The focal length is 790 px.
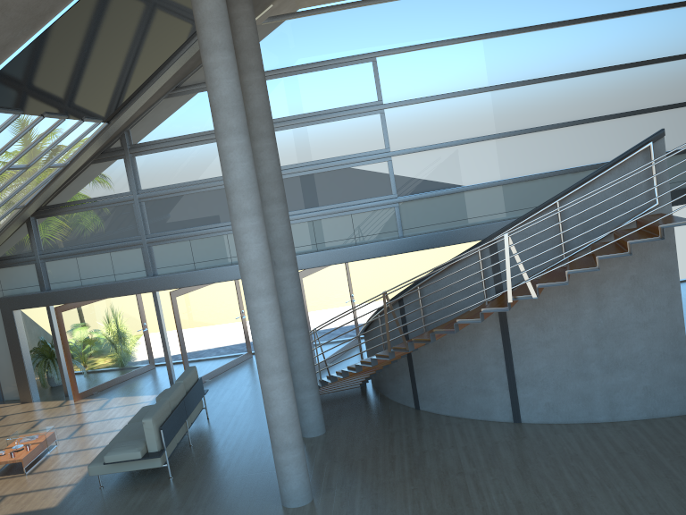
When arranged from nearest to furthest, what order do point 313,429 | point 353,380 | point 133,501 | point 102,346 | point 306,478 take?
point 306,478
point 133,501
point 313,429
point 353,380
point 102,346

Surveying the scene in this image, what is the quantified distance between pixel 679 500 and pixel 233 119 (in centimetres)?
612

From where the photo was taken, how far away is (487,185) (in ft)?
50.0

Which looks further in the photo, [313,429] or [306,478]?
[313,429]

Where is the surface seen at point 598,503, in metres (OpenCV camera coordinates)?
(2.65, 2.55, 8.29)

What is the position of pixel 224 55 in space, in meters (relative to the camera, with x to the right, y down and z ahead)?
(-1.30, -2.21, 8.68)

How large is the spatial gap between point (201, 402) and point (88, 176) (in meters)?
5.38

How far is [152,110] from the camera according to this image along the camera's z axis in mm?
15150

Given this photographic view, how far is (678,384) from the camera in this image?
33.6ft

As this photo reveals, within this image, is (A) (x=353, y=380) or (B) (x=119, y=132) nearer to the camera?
(A) (x=353, y=380)

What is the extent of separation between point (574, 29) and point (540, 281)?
25.1ft

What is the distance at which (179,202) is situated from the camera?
1535 cm

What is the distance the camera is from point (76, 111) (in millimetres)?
11982

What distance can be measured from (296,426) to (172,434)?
9.00 ft

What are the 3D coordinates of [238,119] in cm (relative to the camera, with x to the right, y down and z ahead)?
(-117, -153, 878)

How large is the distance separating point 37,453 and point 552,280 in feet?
27.6

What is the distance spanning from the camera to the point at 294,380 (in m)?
11.6

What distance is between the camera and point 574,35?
1520 cm

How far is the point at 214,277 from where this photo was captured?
1519 centimetres

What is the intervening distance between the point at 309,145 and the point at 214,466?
21.5 ft

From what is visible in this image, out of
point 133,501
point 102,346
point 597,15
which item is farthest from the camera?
point 102,346

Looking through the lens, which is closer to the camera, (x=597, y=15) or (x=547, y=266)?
(x=547, y=266)

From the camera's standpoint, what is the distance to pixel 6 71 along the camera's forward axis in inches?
350
